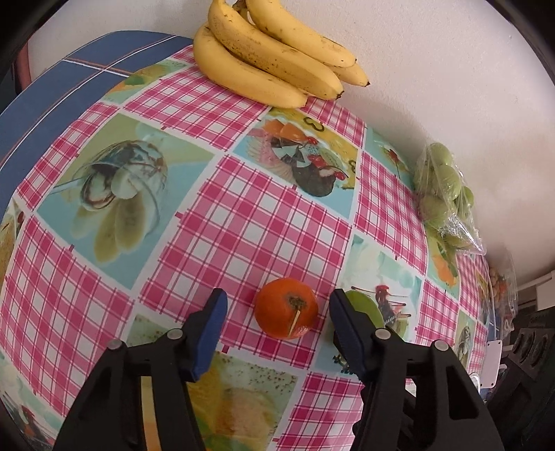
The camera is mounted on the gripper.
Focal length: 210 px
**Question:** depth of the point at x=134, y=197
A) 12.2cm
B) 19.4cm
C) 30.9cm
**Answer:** A)

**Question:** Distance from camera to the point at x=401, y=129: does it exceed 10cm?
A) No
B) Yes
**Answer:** B)

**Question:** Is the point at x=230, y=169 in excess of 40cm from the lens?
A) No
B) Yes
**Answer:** A)

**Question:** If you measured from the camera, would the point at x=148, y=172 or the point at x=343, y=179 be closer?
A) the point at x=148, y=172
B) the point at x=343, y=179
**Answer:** A)

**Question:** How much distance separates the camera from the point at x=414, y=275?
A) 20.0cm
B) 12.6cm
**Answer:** A)

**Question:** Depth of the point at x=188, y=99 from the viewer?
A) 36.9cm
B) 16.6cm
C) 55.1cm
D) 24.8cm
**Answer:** B)

